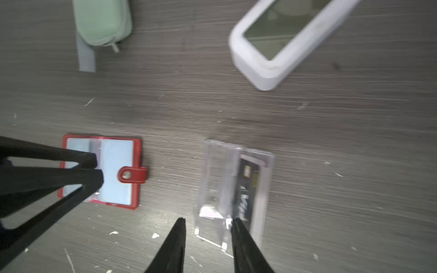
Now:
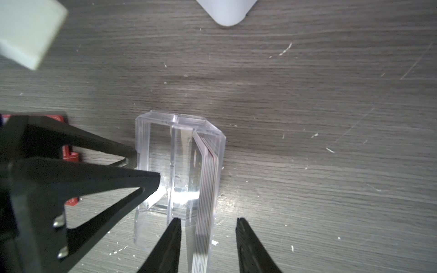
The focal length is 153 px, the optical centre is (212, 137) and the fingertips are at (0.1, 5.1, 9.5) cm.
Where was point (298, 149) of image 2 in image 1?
[315, 173]
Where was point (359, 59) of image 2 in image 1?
[352, 115]
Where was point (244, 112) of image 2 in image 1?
[275, 144]
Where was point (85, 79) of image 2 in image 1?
[161, 116]
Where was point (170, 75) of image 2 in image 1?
[223, 117]
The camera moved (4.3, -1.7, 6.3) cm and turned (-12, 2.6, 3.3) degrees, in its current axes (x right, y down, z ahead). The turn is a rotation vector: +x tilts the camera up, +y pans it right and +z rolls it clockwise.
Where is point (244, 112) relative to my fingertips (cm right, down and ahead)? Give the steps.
In image 1: (275, 144)
Lens distortion: small
Without the rotation = (275, 144) rotated by (12, -2.6, -3.3) degrees = (267, 108)
Parallax in x = 267 - 244 = 23 px
Pixels from centre = 267 - 212 = 55 px
Depth = (focal length * move right - pixels from centre * move ahead) / parallax = (153 * 4.3 - 55 * 6.3) / 23 = (657.9 - 346.5) / 23 = 311.4 / 23 = 13.5 cm
Right of the camera ≈ 2.8 cm
Down from the camera ≈ -2.0 cm
From the fingertips = (right, down, depth) - fingertips = (2.8, -2.0, 13.5) - (0.1, 5.1, 9.5) = (2.7, -7.1, 4.0) cm
Would the fingertips close on that exact spot? no
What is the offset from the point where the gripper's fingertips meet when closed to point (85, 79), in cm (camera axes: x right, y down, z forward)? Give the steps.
In image 1: (161, 116)
Lens distortion: small
Without the rotation = (161, 116) rotated by (12, -2.6, -3.3) degrees = (148, 85)
Parallax in x = 148 - 85 = 63 px
Pixels from centre = 148 - 212 = -64 px
Depth = (focal length * move right - pixels from centre * move ahead) / parallax = (153 * 4.3 - (-64) * 6.3) / 63 = (657.9 - (-403.2)) / 63 = 1061.1 / 63 = 16.8 cm
Right of the camera ≈ -14.0 cm
Down from the camera ≈ -5.9 cm
From the fingertips = (right, down, depth) - fingertips = (-14.0, -5.9, 16.8) - (0.1, 5.1, 9.5) = (-14.1, -11.0, 7.3) cm
Would the fingertips close on that exact spot? no
